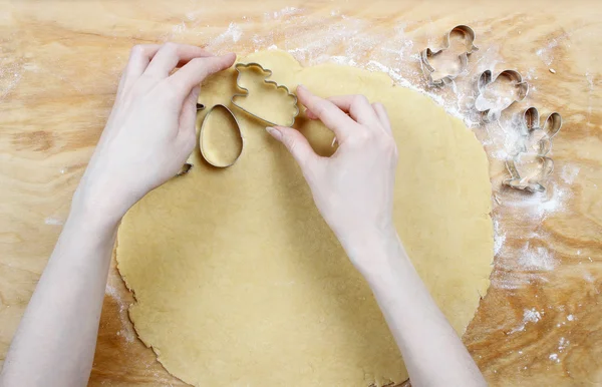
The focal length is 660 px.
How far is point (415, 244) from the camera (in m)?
0.544
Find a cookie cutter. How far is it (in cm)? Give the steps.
Pixel: (540, 150)
Endpoints: (523, 189), (551, 113)
Apparent size = √((551 − 523)² + (189 − 113)²) = 81 px
Actual size ≈ 7.0 cm
Distance = focal length × actual size / apparent size = 660 × 7.0 / 81 = 57.0 cm
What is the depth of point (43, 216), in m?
0.550
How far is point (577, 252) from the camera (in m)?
0.574
